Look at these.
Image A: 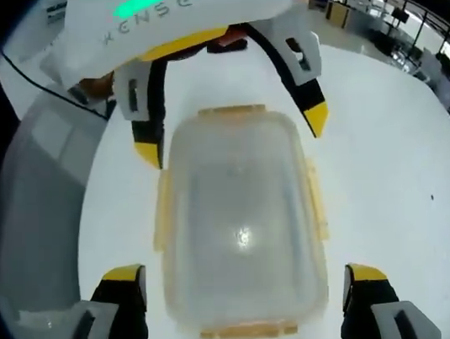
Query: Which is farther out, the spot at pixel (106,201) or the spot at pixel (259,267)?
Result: the spot at pixel (106,201)
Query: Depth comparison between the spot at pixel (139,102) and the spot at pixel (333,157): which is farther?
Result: the spot at pixel (333,157)
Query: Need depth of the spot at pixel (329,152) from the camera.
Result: 0.205m
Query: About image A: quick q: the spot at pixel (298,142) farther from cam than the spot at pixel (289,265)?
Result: yes
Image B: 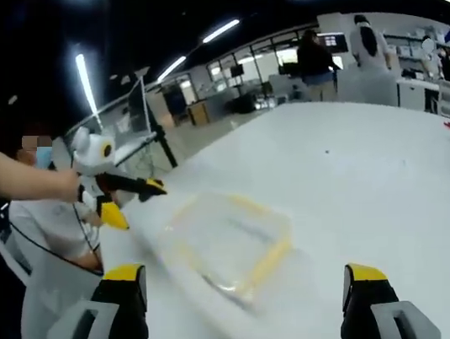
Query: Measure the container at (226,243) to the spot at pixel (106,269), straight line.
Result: 0.308m
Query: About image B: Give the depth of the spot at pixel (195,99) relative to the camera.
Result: 4.963m
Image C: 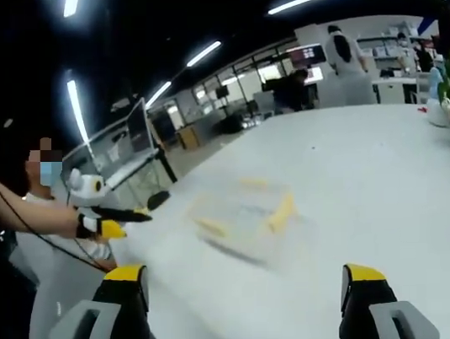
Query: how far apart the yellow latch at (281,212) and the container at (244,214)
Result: 0.135m
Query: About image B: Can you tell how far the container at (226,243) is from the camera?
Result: 0.275m
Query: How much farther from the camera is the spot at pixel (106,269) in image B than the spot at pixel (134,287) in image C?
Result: 0.232m
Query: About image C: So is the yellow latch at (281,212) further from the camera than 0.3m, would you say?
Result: no
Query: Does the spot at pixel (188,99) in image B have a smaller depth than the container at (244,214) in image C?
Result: no
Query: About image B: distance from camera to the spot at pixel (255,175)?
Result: 0.427m
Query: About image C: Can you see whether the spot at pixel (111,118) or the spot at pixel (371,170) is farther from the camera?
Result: the spot at pixel (111,118)
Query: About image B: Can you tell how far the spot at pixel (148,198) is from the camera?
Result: 0.529m
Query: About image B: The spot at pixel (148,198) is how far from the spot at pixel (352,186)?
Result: 0.553m
